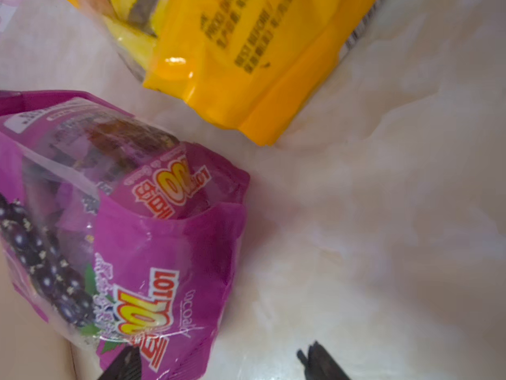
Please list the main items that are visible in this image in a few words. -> Purple packet, yellow packet, dark gripper tips
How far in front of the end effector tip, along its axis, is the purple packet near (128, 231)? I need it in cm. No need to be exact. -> Roughly 3 cm
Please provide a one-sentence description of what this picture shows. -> A purple packet printed with dark fruit and a yellow packet lie on a pale surface, with dark gripper tips visible at the bottom edge.
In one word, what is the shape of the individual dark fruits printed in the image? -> Round
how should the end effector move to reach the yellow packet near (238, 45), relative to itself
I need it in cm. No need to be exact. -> 1 cm right; 9 cm up; 3 cm forward
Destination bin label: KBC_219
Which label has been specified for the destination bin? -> KBC_219
